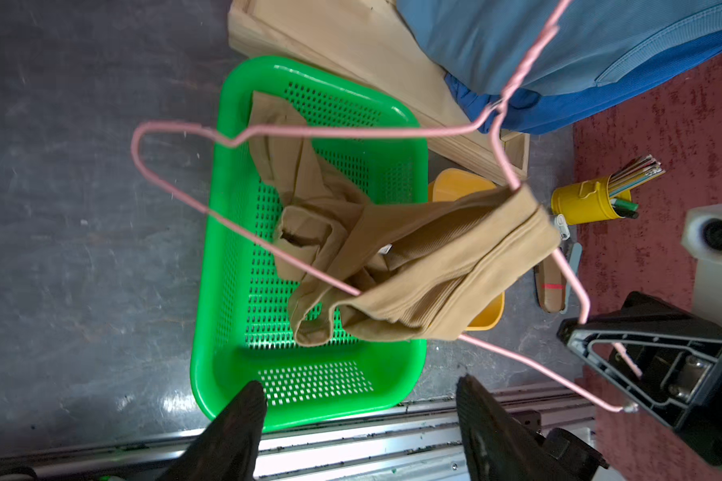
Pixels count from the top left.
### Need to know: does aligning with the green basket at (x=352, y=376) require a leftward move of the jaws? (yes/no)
Yes

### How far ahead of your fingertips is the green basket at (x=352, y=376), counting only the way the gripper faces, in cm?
17.7 cm

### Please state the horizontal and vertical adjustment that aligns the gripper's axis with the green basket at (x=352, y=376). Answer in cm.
1.2 cm left, then 22.3 cm down

